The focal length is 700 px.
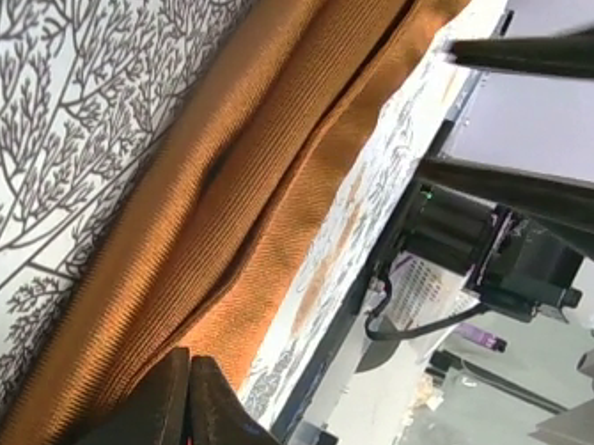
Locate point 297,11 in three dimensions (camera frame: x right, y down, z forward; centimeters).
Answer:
(0.0, -3.5, 12.0)

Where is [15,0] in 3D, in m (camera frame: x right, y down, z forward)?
(-0.028, -0.022, 0.068)

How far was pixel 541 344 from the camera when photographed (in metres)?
3.16

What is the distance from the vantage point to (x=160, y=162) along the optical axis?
0.11 metres

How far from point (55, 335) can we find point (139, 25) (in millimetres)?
46

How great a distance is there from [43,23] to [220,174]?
0.05 metres

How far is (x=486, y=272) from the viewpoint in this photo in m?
0.57

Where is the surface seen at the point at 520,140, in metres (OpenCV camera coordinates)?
(0.256, -0.093, 0.866)

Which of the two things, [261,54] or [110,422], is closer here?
[110,422]

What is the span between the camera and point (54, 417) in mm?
95

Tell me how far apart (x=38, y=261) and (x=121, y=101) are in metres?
0.03

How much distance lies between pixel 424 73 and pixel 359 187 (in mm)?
83

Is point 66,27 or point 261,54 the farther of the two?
point 261,54

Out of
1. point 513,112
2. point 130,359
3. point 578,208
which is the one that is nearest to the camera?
point 130,359

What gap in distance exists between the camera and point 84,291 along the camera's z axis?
101 millimetres

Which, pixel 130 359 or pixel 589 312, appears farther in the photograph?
pixel 589 312

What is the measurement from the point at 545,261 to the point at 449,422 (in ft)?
8.56

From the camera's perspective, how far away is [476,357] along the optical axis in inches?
123.78

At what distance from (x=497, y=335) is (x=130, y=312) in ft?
10.64

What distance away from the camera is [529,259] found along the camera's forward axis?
557mm

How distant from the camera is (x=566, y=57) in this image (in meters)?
0.15

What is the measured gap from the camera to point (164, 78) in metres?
0.10

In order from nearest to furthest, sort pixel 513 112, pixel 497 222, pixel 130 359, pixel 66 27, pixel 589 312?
pixel 66 27 → pixel 130 359 → pixel 589 312 → pixel 497 222 → pixel 513 112
